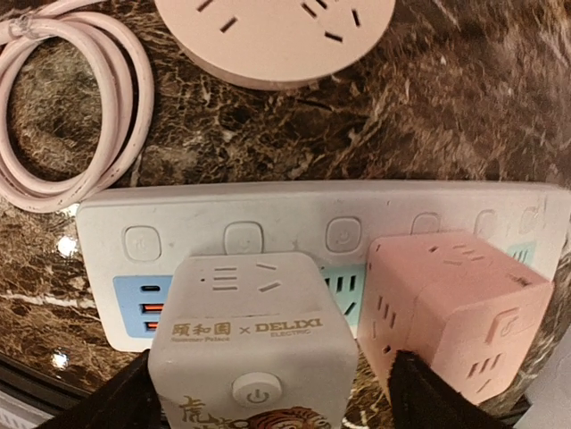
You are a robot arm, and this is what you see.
Depth to point (497, 402), please.
0.263 metres
Quick one: depth of point (450, 280)?
0.091 metres
Pick the farther one: point (433, 323) or point (255, 270).
point (255, 270)
Please estimate how far point (255, 270) lies from point (450, 280).
0.067 metres
